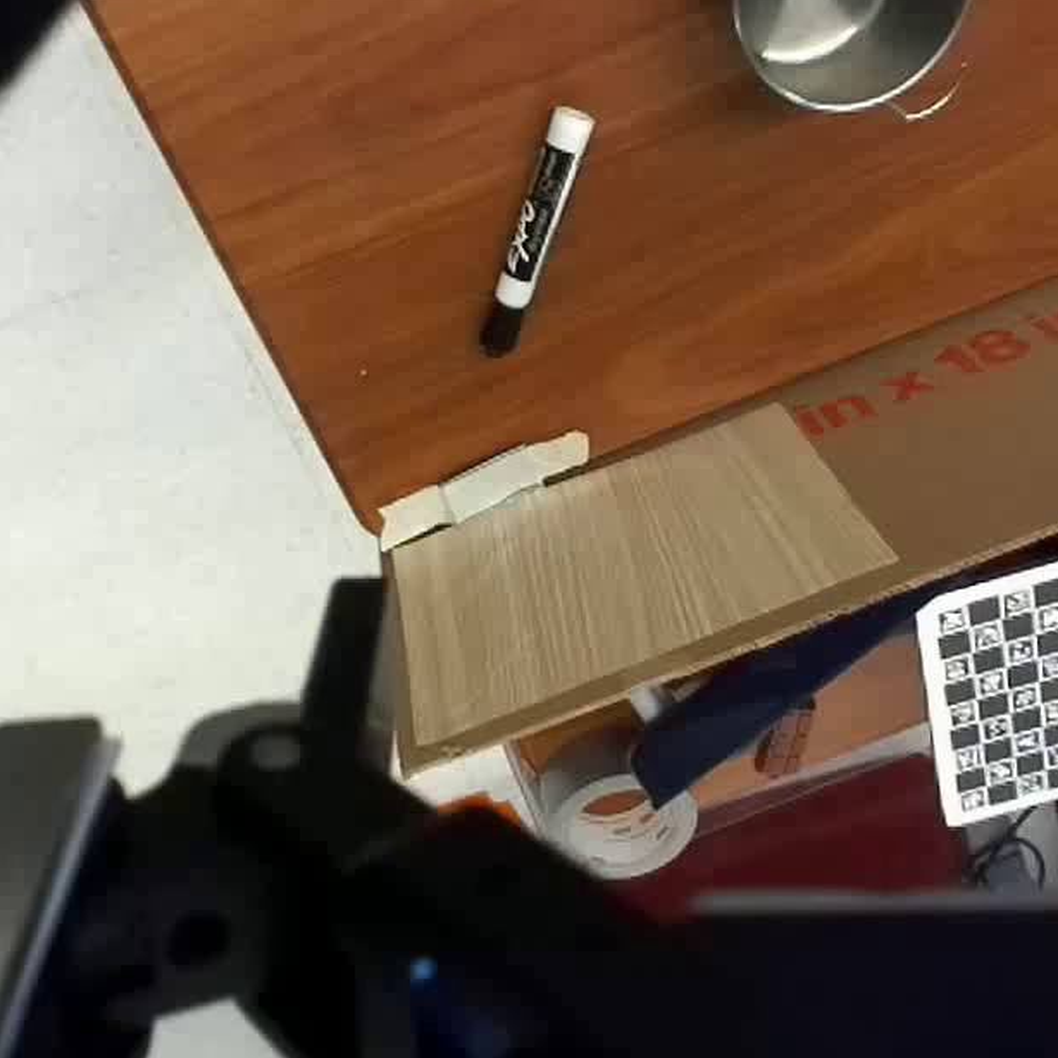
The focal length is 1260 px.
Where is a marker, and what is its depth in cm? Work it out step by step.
Pixel: (538, 230)
Edge pixels: (492, 355), (576, 110)
Size in pixels = √((576 - 492)² + (355 - 110)²) = 259 px
Physical size ≈ 12.3 cm
Depth = focal length · physical size / size in pixels = 1260 · 12.3 / 259 = 59.8 cm
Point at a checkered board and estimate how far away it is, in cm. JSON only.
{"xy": [1003, 695], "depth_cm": 71.5}
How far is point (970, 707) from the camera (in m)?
0.717
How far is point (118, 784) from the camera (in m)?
0.111
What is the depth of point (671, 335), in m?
0.627
